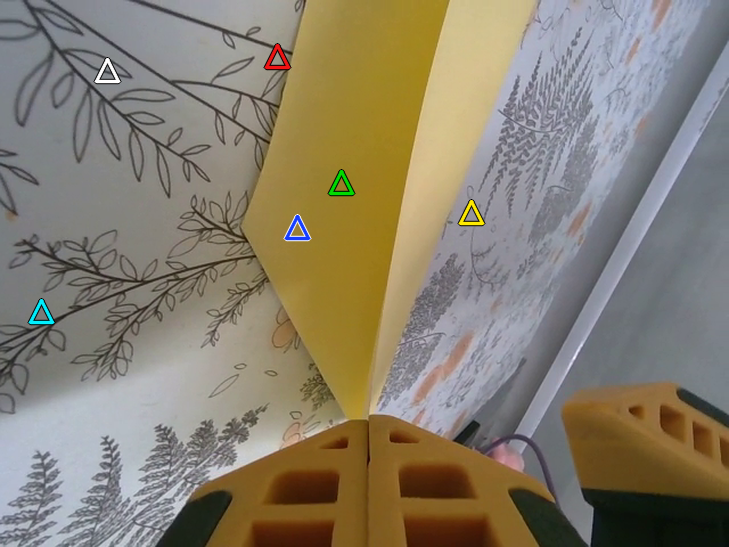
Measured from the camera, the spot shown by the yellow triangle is 0.21 metres away.
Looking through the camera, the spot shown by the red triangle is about 0.08 metres away.
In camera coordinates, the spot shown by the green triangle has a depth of 0.09 metres.
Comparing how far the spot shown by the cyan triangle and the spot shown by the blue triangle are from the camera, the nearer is the spot shown by the cyan triangle.
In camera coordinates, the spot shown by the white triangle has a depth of 0.06 metres.
